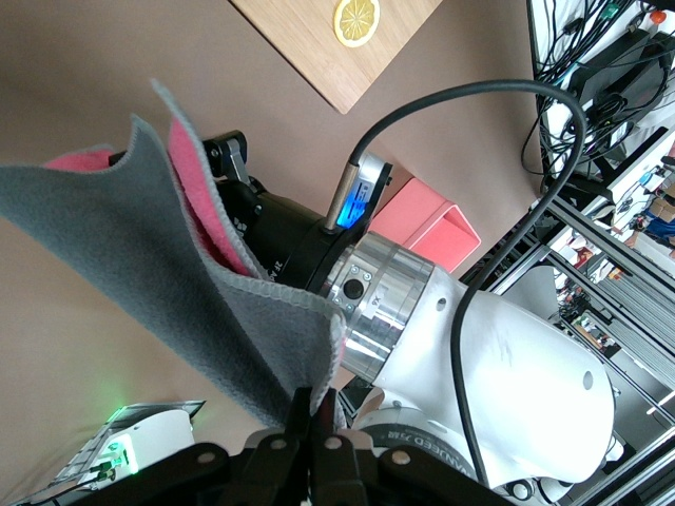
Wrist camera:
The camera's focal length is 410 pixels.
Question: Determine the distance from the spot at x=399, y=89 to the spot at x=554, y=446. (Unit: metres)
Answer: 0.488 metres

Question: How much distance lies between the spot at x=56, y=306 and the spot at x=477, y=462, point to point? (Unit: metres)
Answer: 0.488 metres

Question: Which of the spot at x=335, y=139 and the spot at x=157, y=71 is at the front, depth-wise?
Answer: the spot at x=157, y=71

Question: Tell me if the spot at x=56, y=306 is farther away than the spot at x=477, y=462.
Answer: yes

Question: How much farther off is the spot at x=554, y=446 than the spot at x=316, y=338? (Unit: metres)
Answer: 0.074 metres

Question: Tell me the distance between the spot at x=316, y=338 and the spot at x=335, y=139. (Unit: metres)
Answer: 0.455 metres

Question: please estimate depth for the spot at x=399, y=89
(Unit: metres)
Answer: 0.572 metres

